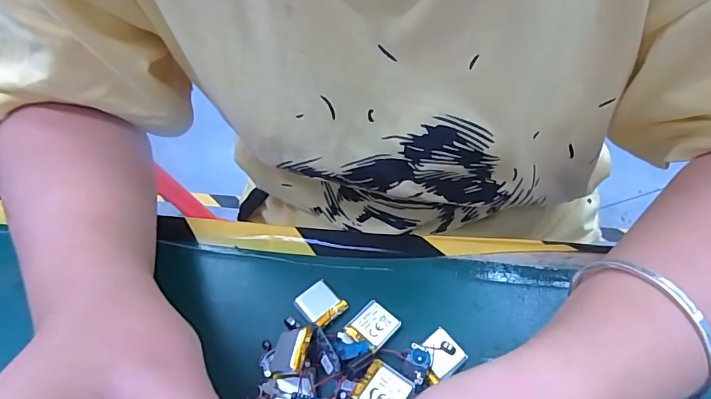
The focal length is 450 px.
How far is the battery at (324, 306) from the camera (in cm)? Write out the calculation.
Endpoints: (307, 289), (333, 320)
Physical size ≈ 2.3 cm
Size in the image = √((333 - 307)² + (320 - 289)²) = 40 px
Distance from the camera = focal length × physical size / size in the image = 450 × 2.3 / 40 = 25.9 cm
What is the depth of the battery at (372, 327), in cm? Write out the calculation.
Endpoints: (385, 308), (355, 341)
Physical size ≈ 2.4 cm
Size in the image = √((385 - 355)² + (341 - 308)²) = 45 px
Distance from the camera = focal length × physical size / size in the image = 450 × 2.4 / 45 = 24.0 cm
